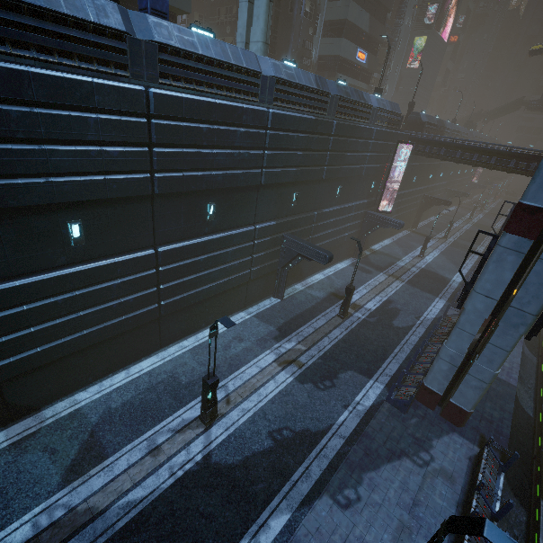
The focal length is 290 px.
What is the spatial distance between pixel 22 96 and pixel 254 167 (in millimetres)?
9102

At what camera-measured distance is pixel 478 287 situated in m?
11.3

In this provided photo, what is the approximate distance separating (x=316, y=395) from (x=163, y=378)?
743cm

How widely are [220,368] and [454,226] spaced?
45.6 metres

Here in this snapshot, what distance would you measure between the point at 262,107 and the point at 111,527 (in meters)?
17.0

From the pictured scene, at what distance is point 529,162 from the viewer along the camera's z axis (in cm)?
2261

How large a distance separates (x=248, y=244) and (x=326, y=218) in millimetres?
8261

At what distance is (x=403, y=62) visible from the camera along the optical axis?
4823 cm

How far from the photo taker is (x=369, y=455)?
1191 cm

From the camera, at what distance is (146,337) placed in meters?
14.3

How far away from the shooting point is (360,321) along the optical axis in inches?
784

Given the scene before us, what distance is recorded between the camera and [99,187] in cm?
974

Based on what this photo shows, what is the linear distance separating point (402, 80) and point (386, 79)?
44.9 feet

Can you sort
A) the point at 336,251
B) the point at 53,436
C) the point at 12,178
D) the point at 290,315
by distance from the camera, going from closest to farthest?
the point at 12,178 → the point at 53,436 → the point at 290,315 → the point at 336,251

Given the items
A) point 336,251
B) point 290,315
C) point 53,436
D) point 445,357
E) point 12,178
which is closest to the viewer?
point 12,178

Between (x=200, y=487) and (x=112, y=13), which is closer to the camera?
(x=112, y=13)

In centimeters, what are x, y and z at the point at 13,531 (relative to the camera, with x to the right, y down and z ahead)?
(-753, 757, 863)

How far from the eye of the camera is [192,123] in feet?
36.9

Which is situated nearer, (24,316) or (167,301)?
(24,316)

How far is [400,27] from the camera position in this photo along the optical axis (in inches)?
1602

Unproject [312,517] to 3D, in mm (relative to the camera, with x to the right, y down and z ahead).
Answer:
(1376, 8247, 9844)

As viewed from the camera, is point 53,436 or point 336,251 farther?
point 336,251

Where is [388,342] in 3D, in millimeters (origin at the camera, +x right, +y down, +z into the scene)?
(7477, 4475, 18366)
